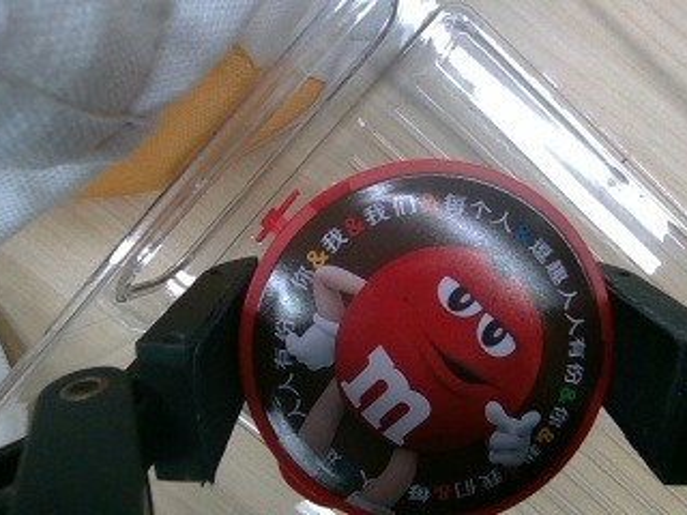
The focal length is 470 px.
The z-distance from the camera to the surface at <393, 466> is seven centimetres.
Measured from the camera, the surface at <542, 78> is fifteen centimetres away.
The estimated depth of the surface at <619, 374> from the camera is eight centimetres.
In this image, the depth of the surface at <385, 282> is roughly seven centimetres.
